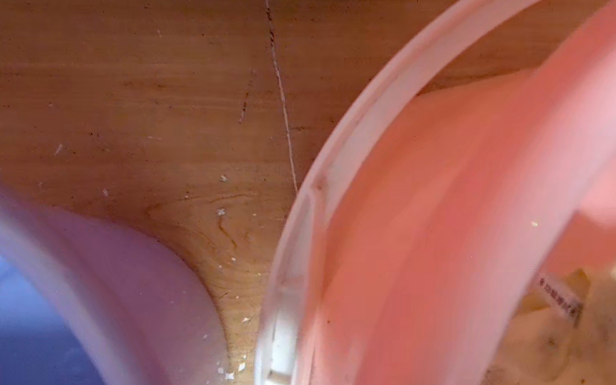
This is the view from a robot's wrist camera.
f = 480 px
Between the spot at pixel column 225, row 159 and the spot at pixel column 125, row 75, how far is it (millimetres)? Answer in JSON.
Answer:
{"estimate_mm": 69}
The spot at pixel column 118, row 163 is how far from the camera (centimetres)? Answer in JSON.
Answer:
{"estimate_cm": 28.9}
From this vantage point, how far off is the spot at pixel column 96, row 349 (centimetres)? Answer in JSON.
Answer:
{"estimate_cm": 10.6}
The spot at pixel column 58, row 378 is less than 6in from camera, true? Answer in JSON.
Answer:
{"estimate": false}
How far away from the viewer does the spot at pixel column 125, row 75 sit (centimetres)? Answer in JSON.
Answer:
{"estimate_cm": 29.1}
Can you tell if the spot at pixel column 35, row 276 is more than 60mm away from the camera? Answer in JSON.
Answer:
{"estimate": true}
